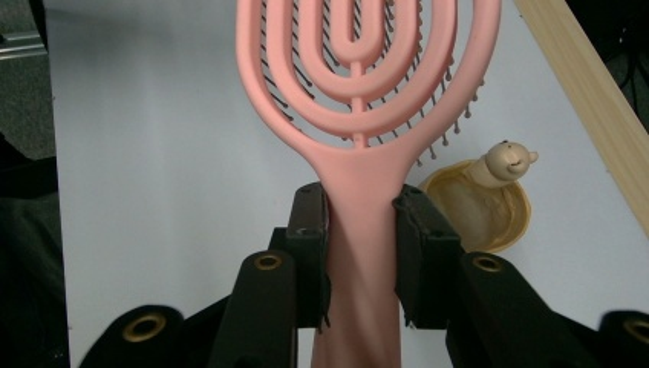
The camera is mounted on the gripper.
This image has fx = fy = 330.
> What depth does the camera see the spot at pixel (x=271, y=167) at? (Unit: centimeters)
It's about 30.0 cm away.
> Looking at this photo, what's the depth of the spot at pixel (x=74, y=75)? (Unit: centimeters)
I'd say 30.7 cm.
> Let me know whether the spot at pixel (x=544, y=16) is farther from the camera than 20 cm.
Yes
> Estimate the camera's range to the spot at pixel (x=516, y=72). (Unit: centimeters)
The depth is 35.3 cm.
